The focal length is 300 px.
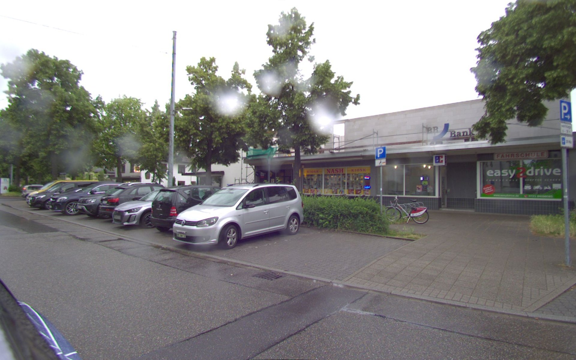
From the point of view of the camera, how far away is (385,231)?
988cm

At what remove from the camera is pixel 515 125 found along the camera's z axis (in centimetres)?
1575

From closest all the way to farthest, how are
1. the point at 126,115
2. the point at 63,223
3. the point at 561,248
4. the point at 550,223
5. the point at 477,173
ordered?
the point at 561,248 < the point at 550,223 < the point at 63,223 < the point at 477,173 < the point at 126,115

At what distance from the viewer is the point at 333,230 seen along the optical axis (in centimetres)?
1031

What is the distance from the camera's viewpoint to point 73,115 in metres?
26.3

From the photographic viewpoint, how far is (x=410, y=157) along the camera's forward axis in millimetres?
19418

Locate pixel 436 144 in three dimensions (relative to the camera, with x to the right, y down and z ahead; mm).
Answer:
(8753, -1908, 17128)

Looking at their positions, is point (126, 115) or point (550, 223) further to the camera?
point (126, 115)

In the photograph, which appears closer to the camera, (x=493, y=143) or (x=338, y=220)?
(x=338, y=220)

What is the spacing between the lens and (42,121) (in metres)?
25.8

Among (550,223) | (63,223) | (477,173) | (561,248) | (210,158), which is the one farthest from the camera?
(210,158)

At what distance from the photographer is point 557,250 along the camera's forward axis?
7.19m

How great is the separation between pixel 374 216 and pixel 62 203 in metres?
15.4

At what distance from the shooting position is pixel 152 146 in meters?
28.3

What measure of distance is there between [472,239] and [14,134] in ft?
111

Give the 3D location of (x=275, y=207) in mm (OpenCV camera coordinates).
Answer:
(-237, 829, 8849)

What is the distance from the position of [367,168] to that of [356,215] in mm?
11927

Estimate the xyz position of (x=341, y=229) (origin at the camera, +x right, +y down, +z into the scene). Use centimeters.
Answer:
(201, 170, 1039)

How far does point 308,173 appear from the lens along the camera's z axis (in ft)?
81.3

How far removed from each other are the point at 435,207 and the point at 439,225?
7.17m

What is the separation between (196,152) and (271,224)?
1739 cm

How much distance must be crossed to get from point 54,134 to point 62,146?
1120mm

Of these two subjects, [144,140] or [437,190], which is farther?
[144,140]
